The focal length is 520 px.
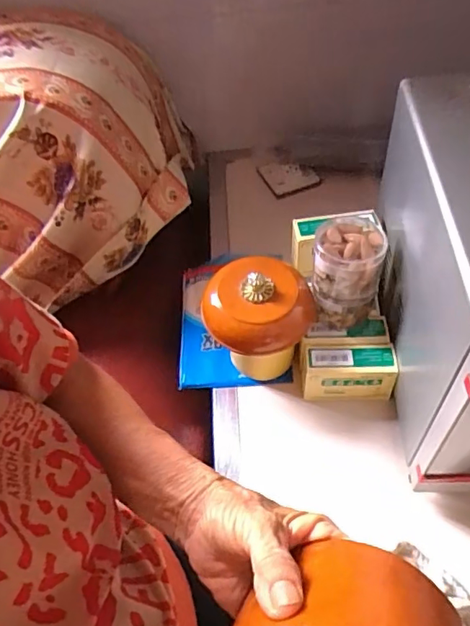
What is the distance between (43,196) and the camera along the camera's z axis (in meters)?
0.65

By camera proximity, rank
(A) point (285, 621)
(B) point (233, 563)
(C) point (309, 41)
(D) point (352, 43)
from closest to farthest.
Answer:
1. (A) point (285, 621)
2. (B) point (233, 563)
3. (D) point (352, 43)
4. (C) point (309, 41)

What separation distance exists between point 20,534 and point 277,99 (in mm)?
1184

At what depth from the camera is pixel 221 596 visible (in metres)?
0.30

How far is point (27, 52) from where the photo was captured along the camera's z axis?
0.65 m

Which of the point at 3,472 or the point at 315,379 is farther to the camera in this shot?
the point at 315,379

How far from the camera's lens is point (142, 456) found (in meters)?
0.35

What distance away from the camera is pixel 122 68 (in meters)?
0.69

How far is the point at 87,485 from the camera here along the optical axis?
1.078ft

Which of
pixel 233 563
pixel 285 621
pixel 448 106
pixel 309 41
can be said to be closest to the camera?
pixel 285 621

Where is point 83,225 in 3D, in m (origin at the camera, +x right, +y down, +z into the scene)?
(-0.199, -0.116, 0.686)

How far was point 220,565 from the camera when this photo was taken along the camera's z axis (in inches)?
11.90

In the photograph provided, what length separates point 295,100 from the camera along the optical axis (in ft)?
4.02

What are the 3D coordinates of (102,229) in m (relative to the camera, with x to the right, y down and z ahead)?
(-0.175, -0.111, 0.693)

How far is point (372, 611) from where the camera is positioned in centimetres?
23.3

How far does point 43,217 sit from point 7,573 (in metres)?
0.49

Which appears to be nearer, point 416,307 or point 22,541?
point 22,541

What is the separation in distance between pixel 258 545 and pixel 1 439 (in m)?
0.16

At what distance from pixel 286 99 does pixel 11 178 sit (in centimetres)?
83.4

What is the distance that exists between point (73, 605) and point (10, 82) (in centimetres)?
56.1

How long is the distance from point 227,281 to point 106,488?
11.77 inches

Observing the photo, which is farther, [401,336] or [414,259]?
[401,336]

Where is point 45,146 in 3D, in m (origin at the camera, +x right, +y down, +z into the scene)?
(-0.226, -0.199, 0.624)
